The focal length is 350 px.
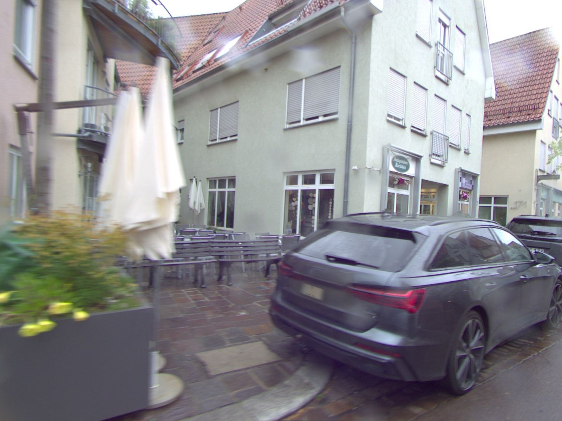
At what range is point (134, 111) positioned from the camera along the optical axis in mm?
2911

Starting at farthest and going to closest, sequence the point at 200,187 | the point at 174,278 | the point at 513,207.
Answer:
the point at 513,207 → the point at 200,187 → the point at 174,278

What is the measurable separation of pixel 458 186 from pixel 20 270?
13.8 m

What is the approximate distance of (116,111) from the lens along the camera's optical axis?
3.25 meters

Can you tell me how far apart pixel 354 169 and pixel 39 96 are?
24.5 feet

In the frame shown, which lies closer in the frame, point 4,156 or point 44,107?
point 44,107

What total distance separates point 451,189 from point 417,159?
3215 millimetres

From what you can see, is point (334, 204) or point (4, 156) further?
point (334, 204)

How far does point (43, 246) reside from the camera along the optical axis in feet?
7.01

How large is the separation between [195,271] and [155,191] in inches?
153

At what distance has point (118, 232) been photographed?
7.61 feet

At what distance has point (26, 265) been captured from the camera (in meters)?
2.19

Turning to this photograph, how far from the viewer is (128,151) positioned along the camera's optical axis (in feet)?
9.36

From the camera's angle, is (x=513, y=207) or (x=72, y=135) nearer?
(x=72, y=135)

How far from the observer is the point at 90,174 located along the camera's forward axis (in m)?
9.16

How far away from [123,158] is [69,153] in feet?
17.3

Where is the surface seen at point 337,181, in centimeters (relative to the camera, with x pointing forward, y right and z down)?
(948, 154, -77)

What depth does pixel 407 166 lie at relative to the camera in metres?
10.4

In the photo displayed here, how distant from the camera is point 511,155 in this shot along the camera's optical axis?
670 inches

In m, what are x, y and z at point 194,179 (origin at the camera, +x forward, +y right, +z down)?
(15.62, -3.89, -1.32)

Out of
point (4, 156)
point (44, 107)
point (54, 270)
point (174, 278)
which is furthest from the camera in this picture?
point (174, 278)

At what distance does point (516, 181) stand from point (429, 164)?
867 centimetres

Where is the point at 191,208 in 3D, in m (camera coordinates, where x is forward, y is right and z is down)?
(14.82, -3.81, -0.09)
